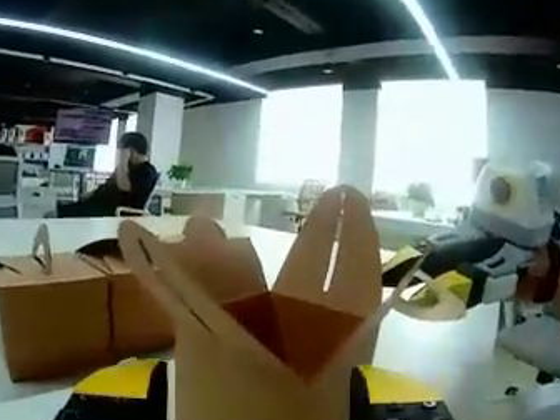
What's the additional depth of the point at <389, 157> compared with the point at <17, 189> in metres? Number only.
2.40

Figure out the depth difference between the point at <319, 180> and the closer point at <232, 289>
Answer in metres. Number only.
4.83

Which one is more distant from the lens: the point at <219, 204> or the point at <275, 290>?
point at <219, 204>

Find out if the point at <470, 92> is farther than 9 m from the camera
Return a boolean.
False

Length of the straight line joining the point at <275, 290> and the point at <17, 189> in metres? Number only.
2.66

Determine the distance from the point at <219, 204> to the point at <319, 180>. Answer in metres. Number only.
1.69

